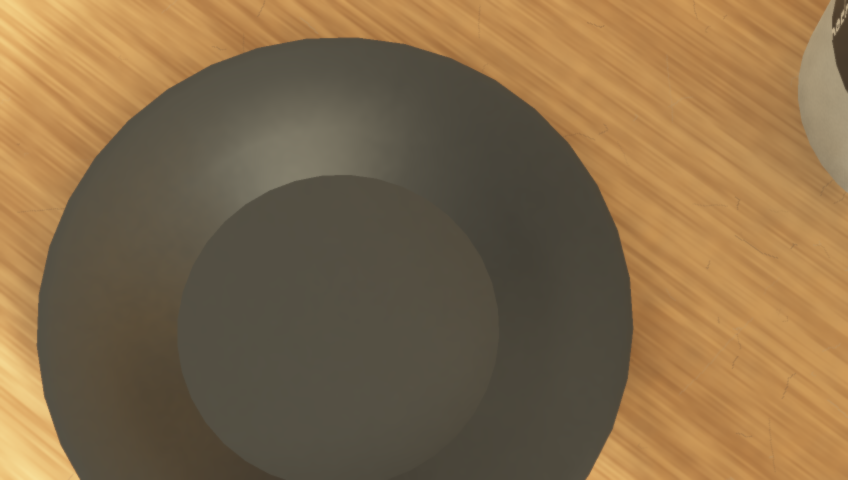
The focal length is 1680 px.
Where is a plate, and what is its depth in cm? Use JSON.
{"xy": [335, 281], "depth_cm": 43.9}
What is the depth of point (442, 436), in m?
0.427
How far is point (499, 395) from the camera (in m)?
0.428
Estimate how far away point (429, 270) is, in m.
0.439
